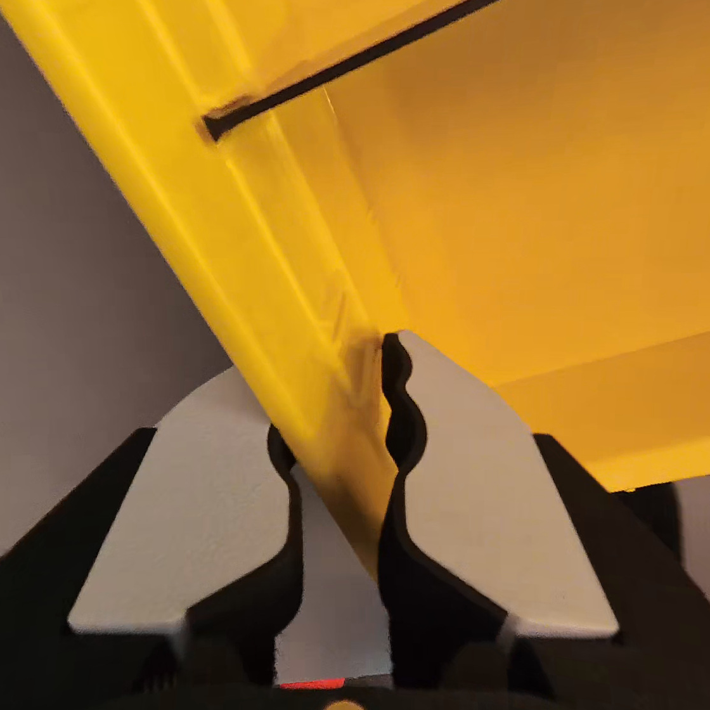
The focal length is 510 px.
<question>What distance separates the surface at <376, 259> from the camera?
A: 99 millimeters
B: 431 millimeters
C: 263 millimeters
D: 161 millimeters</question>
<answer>D</answer>
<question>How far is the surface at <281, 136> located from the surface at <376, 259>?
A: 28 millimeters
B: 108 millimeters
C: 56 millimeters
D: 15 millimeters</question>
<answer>C</answer>
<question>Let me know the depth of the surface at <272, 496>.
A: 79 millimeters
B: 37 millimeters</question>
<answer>A</answer>
